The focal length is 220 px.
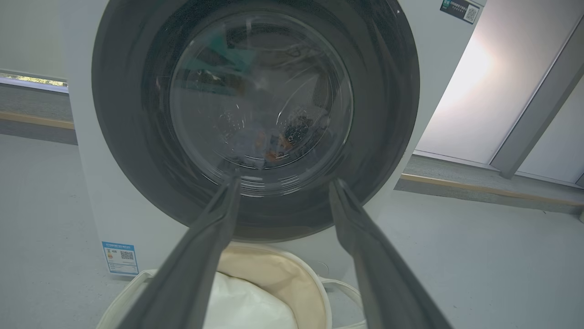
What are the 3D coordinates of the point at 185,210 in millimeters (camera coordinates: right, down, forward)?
(-196, 99, 424)

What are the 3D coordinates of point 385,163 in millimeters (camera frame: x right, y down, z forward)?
(181, 10, 417)

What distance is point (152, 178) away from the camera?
0.40m

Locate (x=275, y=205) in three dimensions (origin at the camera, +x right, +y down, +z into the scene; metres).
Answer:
(-0.026, 0.095, 0.456)

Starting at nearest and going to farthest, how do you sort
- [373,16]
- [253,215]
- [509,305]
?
[373,16] → [253,215] → [509,305]

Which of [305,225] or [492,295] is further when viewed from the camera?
[492,295]

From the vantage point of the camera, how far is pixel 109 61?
31.4 centimetres

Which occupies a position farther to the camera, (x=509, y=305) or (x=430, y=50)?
(x=509, y=305)

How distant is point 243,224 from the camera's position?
44.3 centimetres

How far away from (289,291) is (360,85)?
0.48m

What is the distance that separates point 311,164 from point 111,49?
37.7cm

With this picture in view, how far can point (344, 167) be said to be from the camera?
443 millimetres

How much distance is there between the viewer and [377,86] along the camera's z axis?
368 millimetres

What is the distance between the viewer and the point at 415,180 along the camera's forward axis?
142.2cm

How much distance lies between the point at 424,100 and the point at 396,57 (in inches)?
4.60

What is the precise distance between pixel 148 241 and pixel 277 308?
326 mm

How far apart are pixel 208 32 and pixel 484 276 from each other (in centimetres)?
120.7

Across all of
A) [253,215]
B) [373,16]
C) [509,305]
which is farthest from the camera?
[509,305]

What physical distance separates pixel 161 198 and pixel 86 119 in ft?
0.60

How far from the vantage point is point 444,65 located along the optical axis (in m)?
0.37

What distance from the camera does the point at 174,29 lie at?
31.9 cm

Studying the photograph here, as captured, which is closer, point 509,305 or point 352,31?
point 352,31

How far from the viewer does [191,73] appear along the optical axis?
366mm
